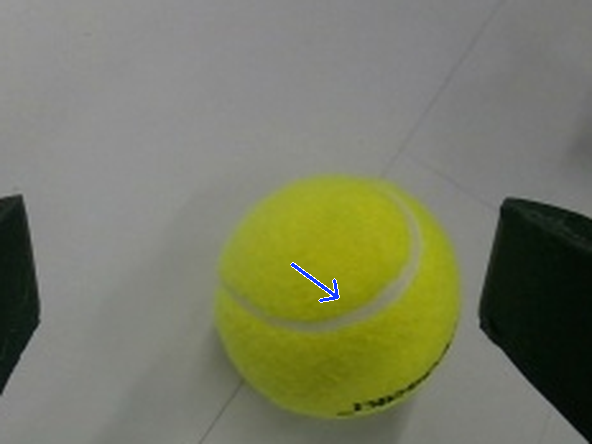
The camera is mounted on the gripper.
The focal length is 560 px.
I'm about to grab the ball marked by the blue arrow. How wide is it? My estimate is 6.0cm.
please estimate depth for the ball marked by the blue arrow I'd estimate 12.5cm.
